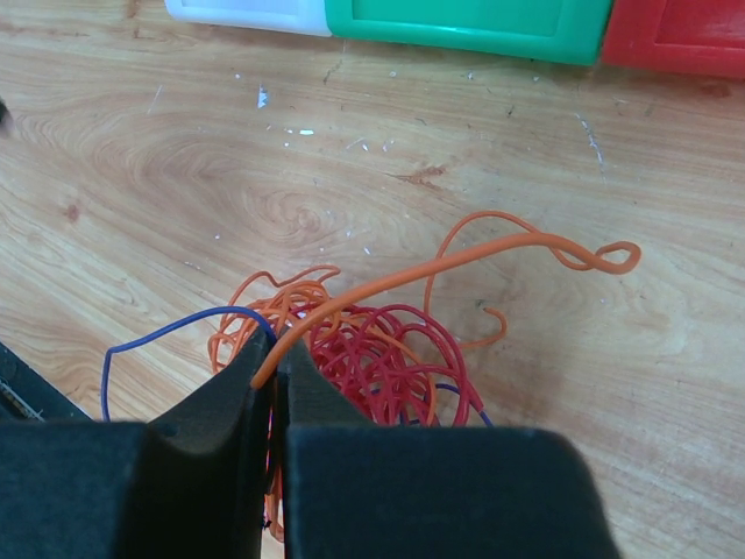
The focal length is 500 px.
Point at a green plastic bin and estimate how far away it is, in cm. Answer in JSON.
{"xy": [548, 29], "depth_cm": 18.6}
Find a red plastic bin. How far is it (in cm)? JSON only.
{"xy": [716, 37], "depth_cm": 15.9}
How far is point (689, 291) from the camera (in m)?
0.180
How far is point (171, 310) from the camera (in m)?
0.304
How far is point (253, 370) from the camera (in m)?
0.107
